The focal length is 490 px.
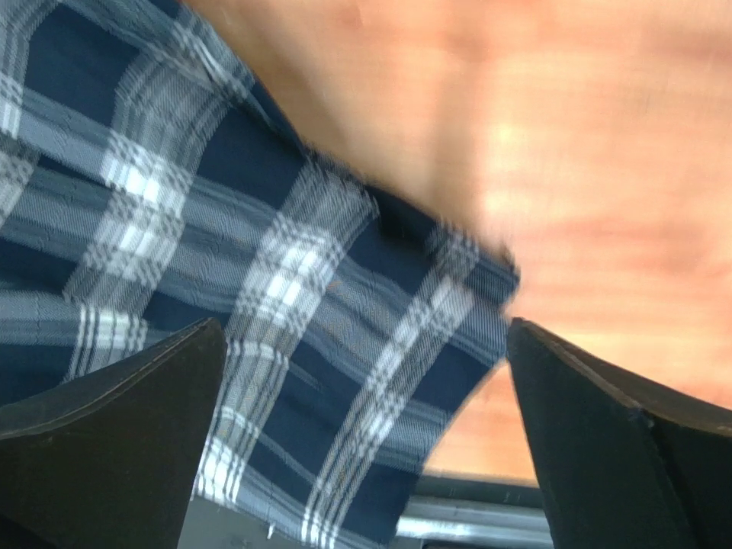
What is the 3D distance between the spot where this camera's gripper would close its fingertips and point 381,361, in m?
0.110

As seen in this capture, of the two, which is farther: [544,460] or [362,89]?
[362,89]

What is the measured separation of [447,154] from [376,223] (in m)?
0.052

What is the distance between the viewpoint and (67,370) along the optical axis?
10.65 inches

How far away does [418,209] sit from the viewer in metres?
0.261

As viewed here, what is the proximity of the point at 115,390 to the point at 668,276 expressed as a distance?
0.272 metres

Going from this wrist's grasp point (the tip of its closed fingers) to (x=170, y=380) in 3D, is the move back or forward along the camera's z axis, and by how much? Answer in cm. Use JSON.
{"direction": "back", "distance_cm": 4.0}

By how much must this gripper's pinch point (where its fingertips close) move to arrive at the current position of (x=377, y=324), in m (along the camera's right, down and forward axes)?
(0.006, 0.009, 0.104)

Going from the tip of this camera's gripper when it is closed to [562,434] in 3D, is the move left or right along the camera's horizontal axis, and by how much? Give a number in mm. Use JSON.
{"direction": "right", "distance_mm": 43}

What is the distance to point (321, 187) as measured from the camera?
24.3cm

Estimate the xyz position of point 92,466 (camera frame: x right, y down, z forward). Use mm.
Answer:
(-45, 31, 80)

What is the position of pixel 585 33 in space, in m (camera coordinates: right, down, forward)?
(0.105, -0.115, 0.233)

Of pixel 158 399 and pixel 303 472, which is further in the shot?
pixel 303 472

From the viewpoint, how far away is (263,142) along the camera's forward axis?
23.8cm

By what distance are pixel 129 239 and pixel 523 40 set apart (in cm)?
22.1

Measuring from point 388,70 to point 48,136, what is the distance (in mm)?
168

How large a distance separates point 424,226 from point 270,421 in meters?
0.134

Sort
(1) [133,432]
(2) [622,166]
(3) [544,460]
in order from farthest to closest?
(2) [622,166] → (3) [544,460] → (1) [133,432]

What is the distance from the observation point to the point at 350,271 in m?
0.251

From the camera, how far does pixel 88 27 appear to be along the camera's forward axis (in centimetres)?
22.4

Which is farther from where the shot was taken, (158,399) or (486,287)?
(486,287)

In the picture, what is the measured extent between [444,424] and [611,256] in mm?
126

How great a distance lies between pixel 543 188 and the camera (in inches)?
10.06

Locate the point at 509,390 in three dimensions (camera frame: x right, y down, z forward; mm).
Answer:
(85, 69, 291)

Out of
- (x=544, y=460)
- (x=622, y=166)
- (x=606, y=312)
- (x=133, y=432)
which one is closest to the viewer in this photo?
(x=133, y=432)

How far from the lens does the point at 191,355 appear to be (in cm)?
12.1

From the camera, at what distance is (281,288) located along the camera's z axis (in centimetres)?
25.8
